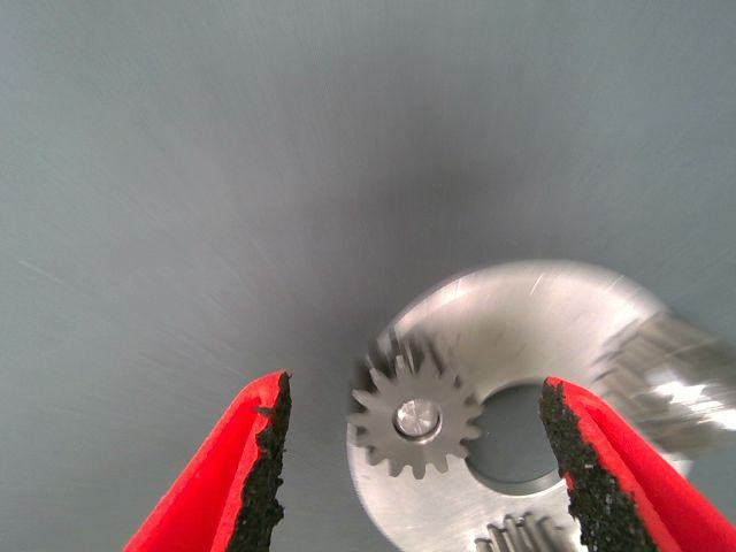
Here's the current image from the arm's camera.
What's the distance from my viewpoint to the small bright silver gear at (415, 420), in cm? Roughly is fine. ~15 centimetres.
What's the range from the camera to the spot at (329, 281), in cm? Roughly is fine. ~17 centimetres.
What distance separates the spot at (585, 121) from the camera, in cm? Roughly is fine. ~16 centimetres.
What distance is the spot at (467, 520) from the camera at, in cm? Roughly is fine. ~19 centimetres.
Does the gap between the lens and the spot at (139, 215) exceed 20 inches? Nope.
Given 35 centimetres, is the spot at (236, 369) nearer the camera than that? Yep.
